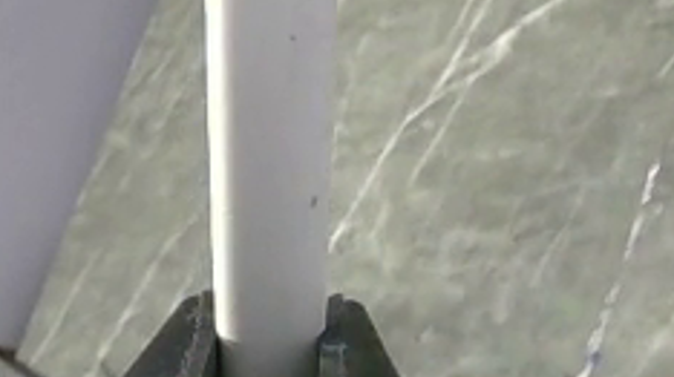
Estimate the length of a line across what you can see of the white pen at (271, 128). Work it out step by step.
Real span ≈ 1.2 cm
Edge pixels: (208, 128), (329, 128)
Apparent span = 329 − 208 = 121 px
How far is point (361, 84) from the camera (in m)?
0.63
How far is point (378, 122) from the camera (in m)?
0.60
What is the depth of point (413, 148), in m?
0.57
